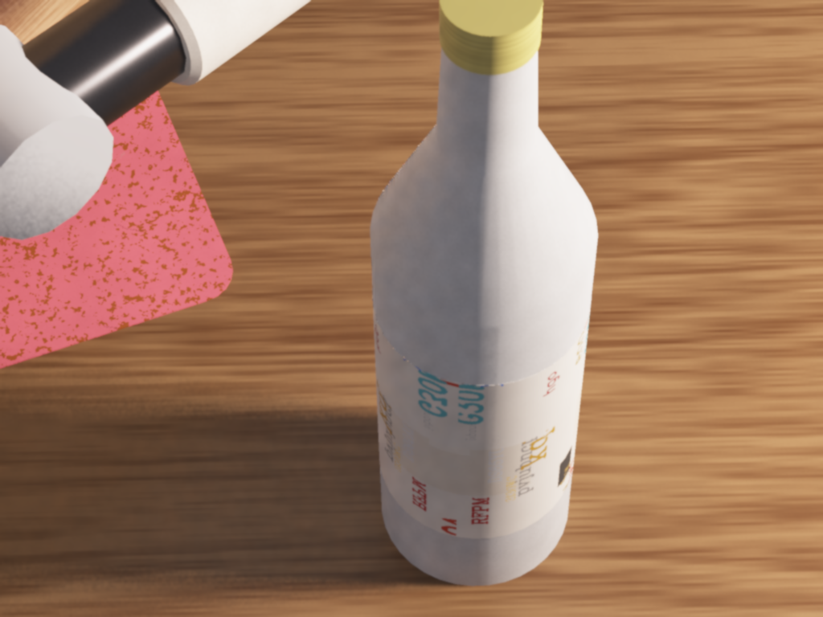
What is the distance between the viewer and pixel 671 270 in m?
0.93

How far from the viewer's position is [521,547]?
82.4cm

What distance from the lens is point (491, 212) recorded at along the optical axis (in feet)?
2.19

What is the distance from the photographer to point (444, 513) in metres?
0.80

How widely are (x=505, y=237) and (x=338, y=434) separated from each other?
0.761 feet

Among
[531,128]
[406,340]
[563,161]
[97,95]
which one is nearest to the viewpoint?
[531,128]

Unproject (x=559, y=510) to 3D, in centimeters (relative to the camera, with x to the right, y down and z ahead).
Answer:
(5.8, 7.9, 82.9)

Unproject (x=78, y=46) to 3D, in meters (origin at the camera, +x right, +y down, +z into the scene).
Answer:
(-0.119, -0.094, 0.760)

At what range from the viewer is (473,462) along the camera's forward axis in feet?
2.50

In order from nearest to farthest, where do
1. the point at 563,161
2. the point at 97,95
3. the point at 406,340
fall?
the point at 406,340 → the point at 97,95 → the point at 563,161

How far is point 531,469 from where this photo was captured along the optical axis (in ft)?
2.55

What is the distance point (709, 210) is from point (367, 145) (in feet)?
0.52

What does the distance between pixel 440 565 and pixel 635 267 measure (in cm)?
17.4

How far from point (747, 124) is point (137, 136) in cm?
27.8

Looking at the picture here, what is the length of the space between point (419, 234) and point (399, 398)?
0.09 m

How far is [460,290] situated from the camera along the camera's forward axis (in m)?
0.68

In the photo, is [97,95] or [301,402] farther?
[301,402]

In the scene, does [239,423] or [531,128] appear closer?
[531,128]

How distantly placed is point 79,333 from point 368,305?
0.12 m

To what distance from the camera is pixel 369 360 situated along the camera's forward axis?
0.90 metres

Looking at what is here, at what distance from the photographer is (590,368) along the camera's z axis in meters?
0.90

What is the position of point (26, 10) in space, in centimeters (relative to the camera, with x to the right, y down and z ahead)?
(-17.1, -13.2, 94.4)
